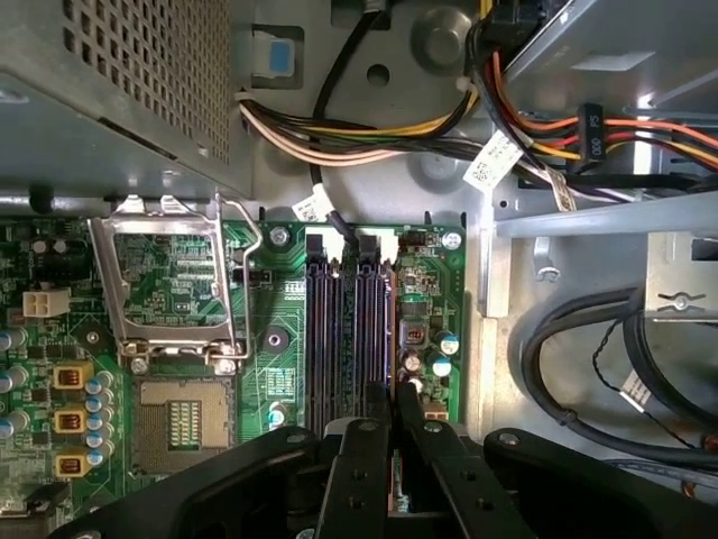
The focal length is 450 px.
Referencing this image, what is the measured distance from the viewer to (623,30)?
0.363 ft

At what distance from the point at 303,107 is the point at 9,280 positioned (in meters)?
0.139

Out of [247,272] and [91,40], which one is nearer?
[91,40]

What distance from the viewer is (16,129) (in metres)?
0.071

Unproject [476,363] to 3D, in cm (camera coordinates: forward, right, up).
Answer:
(20.3, 5.3, -4.1)

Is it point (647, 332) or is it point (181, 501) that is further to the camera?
point (647, 332)

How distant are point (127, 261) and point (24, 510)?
0.115 metres

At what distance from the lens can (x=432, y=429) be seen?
0.120 m

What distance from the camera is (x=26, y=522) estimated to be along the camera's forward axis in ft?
0.606

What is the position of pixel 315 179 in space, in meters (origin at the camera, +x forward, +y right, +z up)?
(0.184, -0.018, 0.040)

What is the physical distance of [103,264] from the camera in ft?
0.526

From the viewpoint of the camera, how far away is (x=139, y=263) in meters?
0.179

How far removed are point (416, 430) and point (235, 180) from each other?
0.105 meters

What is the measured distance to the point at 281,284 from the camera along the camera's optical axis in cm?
18.4

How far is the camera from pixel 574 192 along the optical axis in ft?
0.608

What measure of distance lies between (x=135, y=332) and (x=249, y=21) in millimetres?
134

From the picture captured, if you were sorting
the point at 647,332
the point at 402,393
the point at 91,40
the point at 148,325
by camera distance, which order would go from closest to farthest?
the point at 91,40, the point at 402,393, the point at 148,325, the point at 647,332

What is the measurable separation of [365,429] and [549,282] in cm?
12.6

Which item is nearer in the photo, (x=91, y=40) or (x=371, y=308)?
(x=91, y=40)

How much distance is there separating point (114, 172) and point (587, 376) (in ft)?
0.693

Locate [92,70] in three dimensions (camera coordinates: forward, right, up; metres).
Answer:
(0.065, -0.039, 0.030)

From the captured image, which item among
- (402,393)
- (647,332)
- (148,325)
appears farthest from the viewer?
(647,332)

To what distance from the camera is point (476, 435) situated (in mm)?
205
